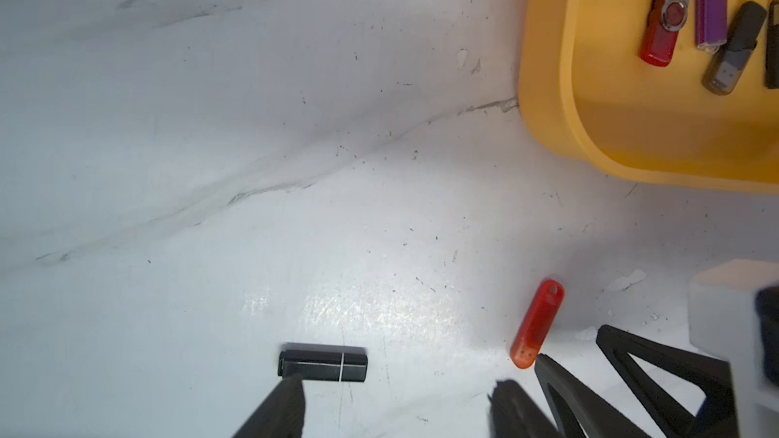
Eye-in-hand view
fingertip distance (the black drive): 13.3 cm.
